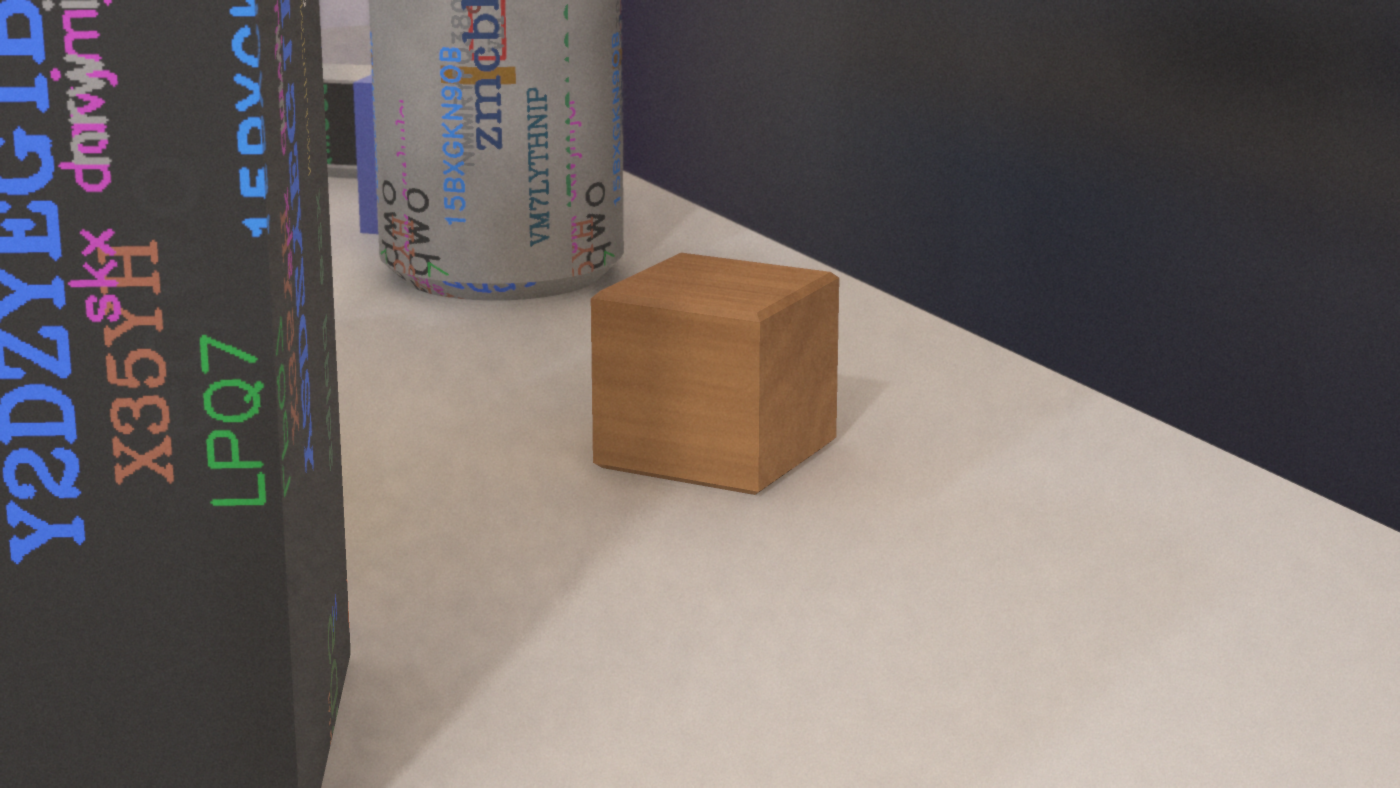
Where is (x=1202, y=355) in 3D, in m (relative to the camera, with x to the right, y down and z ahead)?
(0.144, -0.011, 0.686)

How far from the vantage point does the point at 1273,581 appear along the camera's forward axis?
42.1 cm

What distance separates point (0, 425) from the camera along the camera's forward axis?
30.0 centimetres

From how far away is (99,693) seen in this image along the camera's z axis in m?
0.312

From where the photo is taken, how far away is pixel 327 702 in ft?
1.160

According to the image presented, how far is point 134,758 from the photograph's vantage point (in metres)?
0.315

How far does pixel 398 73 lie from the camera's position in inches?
22.93

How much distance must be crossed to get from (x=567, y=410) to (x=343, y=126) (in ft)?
0.779

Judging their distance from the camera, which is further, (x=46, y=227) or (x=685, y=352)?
(x=685, y=352)

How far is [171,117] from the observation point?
0.289 metres

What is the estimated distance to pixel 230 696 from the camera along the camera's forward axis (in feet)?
1.025

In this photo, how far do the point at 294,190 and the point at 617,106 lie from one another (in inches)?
11.13

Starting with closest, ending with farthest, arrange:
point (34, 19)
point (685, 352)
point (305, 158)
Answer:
point (34, 19)
point (305, 158)
point (685, 352)

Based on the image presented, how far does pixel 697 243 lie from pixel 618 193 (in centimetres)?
5.1

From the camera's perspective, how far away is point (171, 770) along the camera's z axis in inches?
12.42

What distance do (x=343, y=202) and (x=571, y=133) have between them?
0.445 feet

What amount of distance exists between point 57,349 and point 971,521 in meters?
0.203

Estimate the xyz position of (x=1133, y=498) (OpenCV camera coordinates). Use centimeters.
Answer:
(8.4, 2.0, 46.1)

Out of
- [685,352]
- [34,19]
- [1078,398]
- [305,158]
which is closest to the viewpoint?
[34,19]

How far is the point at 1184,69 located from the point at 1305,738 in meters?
0.349

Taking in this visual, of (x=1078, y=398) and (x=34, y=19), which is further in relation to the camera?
(x=1078, y=398)

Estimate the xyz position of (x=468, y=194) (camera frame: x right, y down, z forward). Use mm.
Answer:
(-56, -49, 583)
